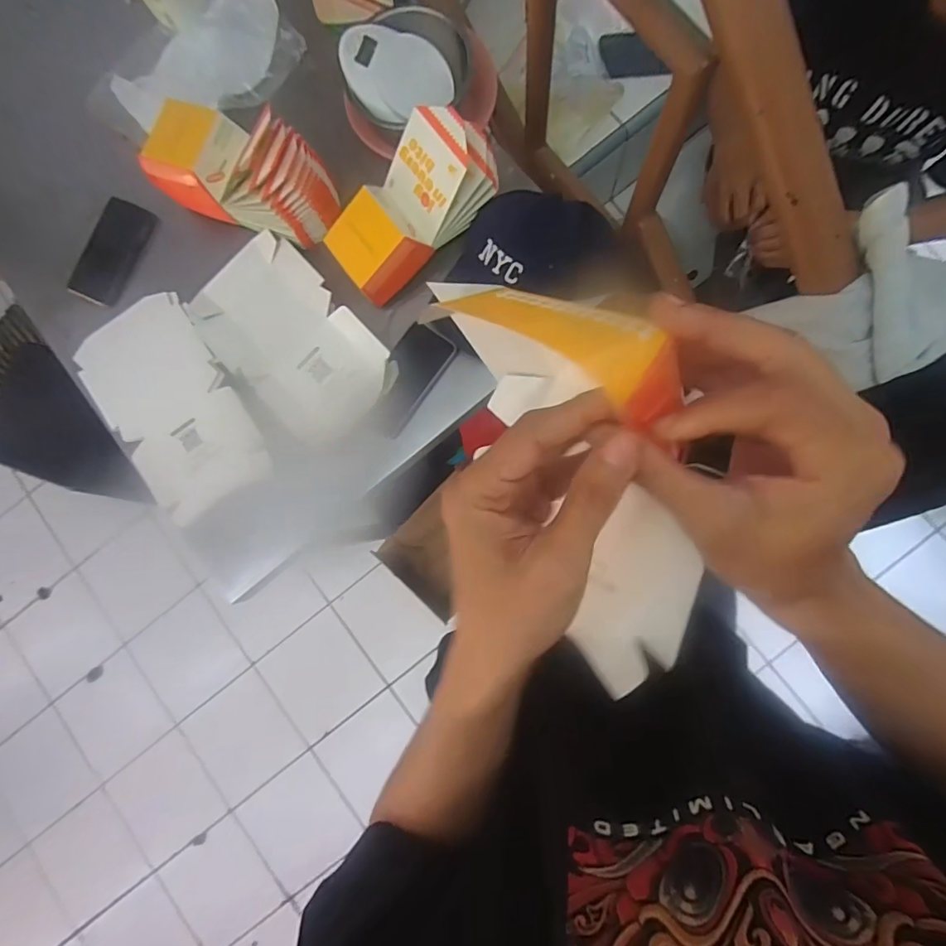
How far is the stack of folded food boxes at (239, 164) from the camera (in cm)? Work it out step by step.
Edges: (139, 150), (341, 211)
Real size across the view ≈ 28.2 cm
Size in the image = √((341 − 139)² + (211 − 150)²) = 211 px
Focal length ≈ 490 px
Depth = focal length × real size ÷ size in the image = 490 × 28.2 ÷ 211 = 65.5 cm
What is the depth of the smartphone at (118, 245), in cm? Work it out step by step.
Edges: (137, 205), (88, 301)
Real size across the view ≈ 16.3 cm
Size in the image = √((137 − 88)² + (301 − 205)²) = 108 px
Depth = focal length × real size ÷ size in the image = 490 × 16.3 ÷ 108 = 74.0 cm
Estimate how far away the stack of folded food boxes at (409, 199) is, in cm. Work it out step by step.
Edges: (476, 126), (353, 283)
Real size across the view ≈ 25.1 cm
Size in the image = √((476 − 353)² + (283 − 126)²) = 199 px
Depth = focal length × real size ÷ size in the image = 490 × 25.1 ÷ 199 = 61.8 cm
